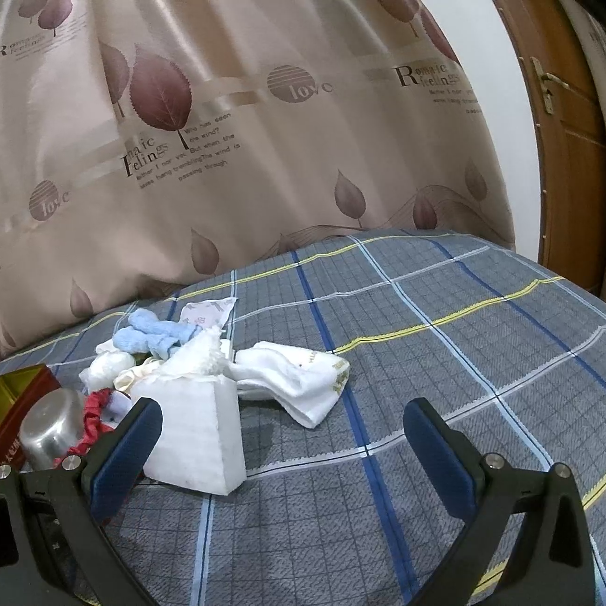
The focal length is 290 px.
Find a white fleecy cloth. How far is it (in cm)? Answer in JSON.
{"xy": [306, 382], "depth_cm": 18.5}
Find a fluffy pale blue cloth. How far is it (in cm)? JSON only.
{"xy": [145, 335], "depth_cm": 28.9}
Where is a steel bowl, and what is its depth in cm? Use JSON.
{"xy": [52, 426], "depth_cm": 18.5}
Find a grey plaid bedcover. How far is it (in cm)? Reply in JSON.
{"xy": [526, 362], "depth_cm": 16.9}
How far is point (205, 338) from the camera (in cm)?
21.3
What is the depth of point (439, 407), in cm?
17.1
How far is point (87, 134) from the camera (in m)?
0.340
